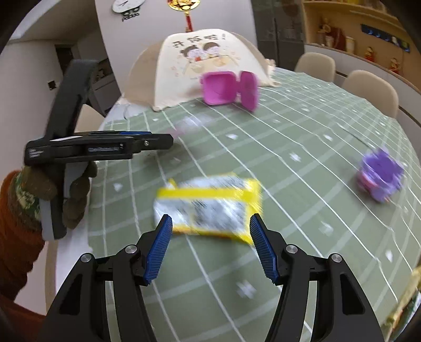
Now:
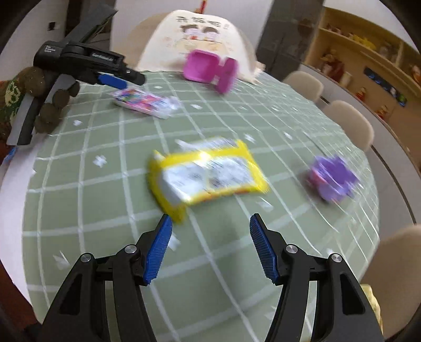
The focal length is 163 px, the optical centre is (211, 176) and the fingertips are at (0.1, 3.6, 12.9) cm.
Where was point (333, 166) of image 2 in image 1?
[379, 160]
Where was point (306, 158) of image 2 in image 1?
[350, 156]
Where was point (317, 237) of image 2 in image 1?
[376, 243]
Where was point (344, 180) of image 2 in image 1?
[392, 175]
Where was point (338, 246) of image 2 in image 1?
[395, 244]
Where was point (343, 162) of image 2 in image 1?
[386, 153]
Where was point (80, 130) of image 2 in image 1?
[123, 195]
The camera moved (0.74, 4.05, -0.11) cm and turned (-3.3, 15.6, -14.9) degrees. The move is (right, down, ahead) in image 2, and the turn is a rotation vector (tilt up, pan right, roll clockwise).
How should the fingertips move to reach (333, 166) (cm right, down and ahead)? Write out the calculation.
Same point in image 1: (379, 160)
Lens distortion: too large to triangulate
Depth by eye ≈ 19.2 cm
Right of the camera ≈ 18.3 cm
Down from the camera ≈ -1.6 cm
Offset = (right, down, depth) − fingertips = (18.3, -1.6, 19.2) − (0.1, 3.6, 12.9) = (18.2, -5.2, 6.3) cm
Between the fingers? no
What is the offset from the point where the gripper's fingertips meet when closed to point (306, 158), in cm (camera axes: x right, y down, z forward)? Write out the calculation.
Same point in image 1: (350, 156)
Lens distortion: too large to triangulate
Depth by eye ≈ 24.2 cm
Right of the camera ≈ 16.1 cm
Down from the camera ≈ -3.2 cm
Offset = (right, down, depth) − fingertips = (16.1, -3.2, 24.2) − (0.1, 3.6, 12.9) = (16.0, -6.8, 11.3) cm
Between the fingers? no
